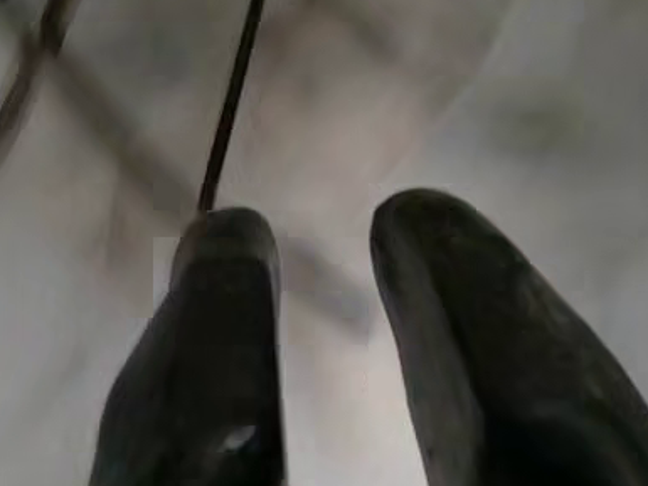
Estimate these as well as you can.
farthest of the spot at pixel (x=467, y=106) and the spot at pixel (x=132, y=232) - The spot at pixel (x=467, y=106)
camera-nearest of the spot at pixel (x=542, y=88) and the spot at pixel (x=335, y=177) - The spot at pixel (x=335, y=177)
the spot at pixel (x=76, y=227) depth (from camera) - 809 millimetres
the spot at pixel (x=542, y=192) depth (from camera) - 902 millimetres
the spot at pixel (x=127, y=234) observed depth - 811 millimetres
